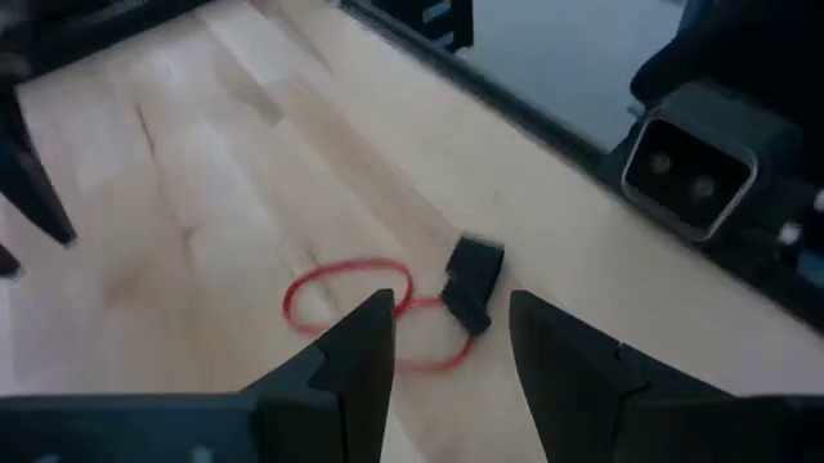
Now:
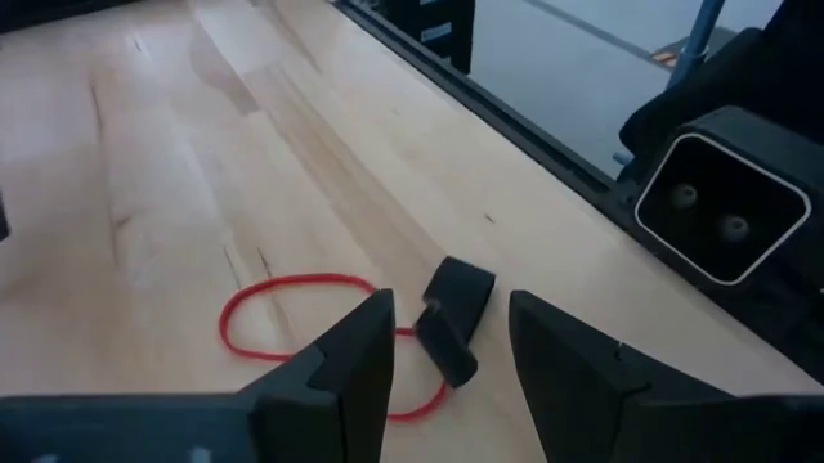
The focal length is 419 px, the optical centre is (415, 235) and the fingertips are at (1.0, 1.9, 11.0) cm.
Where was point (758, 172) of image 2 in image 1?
[712, 146]
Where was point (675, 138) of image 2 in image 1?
[646, 117]
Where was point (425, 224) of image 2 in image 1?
[442, 207]
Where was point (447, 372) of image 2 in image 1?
[471, 330]
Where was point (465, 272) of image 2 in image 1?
[477, 249]
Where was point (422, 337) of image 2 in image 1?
[448, 303]
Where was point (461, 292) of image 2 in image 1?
[474, 267]
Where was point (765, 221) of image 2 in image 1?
[725, 183]
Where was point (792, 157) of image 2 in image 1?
[741, 129]
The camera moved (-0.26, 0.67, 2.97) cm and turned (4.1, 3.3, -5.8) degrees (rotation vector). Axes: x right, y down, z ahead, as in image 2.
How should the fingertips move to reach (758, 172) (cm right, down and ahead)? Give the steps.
Match in image 1: (712, 146)
Lens distortion: small
With the camera's turn undone = (712, 146) rotated by (-4.1, -3.3, 5.8) degrees = (680, 207)
Disparity in x = 680 - 758 = -78 px
Pixels from centre = 680 - 415 = 265 px
Depth = (focal length * move right - pixels from centre * move ahead) / disparity = (419 * (-0.26) - 265 * 2.97) / (-78) = (-108.94 - 787.05) / (-78) = -895.99 / (-78) = 11.5 cm
Right of the camera ≈ 9.6 cm
Down from the camera ≈ -1.7 cm
From the fingertips = (right, down, depth) - fingertips = (9.6, -1.7, 11.5) - (1.0, 1.9, 11.0) = (8.6, -3.6, 0.5) cm
If I closed now, would that point be between the fingertips? no
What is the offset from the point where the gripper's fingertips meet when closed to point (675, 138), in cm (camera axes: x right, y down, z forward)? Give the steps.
Match in image 1: (646, 117)
Lens distortion: small
With the camera's turn undone = (646, 117) rotated by (-4.1, -3.3, 5.8) degrees = (621, 173)
Disparity in x = 621 - 675 = -54 px
Pixels from centre = 621 - 415 = 206 px
Depth = (focal length * move right - pixels from centre * move ahead) / disparity = (419 * (-0.26) - 206 * 2.97) / (-54) = (-108.94 - 611.82) / (-54) = -720.76 / (-54) = 13.3 cm
Right of the camera = (x - centre x) * depth / focal length = (675 - 415) * 13.3 / 419 = 8.3 cm
Down from the camera = (y - centre y) * depth / focal length = (138 - 235) * 13.3 / 419 = -3.1 cm
From the fingertips = (right, down, depth) - fingertips = (8.3, -3.1, 13.3) - (1.0, 1.9, 11.0) = (7.3, -5.0, 2.3) cm
If I closed now, would that point be between the fingertips? no
